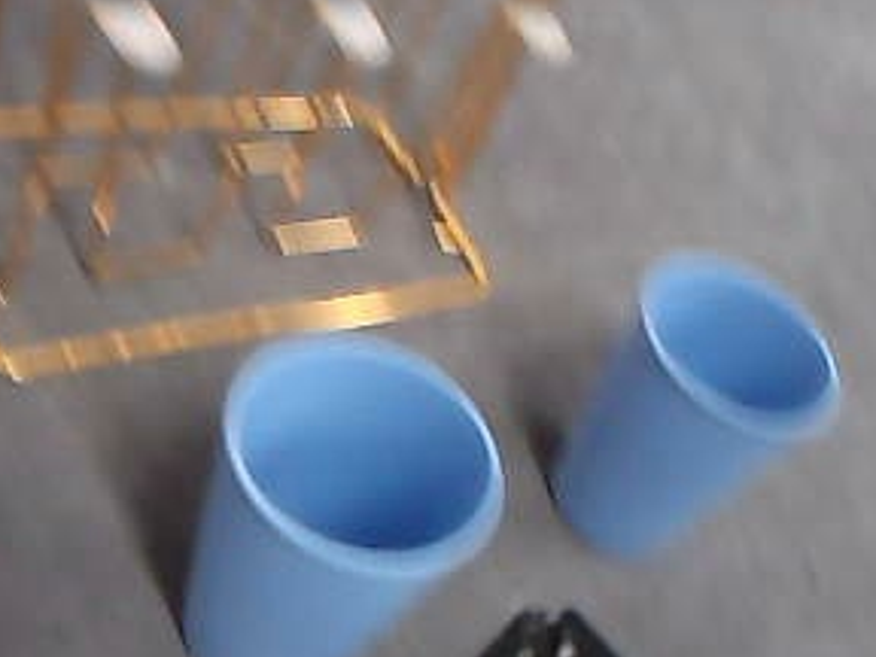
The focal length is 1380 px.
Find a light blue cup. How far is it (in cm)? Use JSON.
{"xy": [357, 476], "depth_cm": 45.2}
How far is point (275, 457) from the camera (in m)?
0.435
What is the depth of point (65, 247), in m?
0.544
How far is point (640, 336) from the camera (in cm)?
49.7
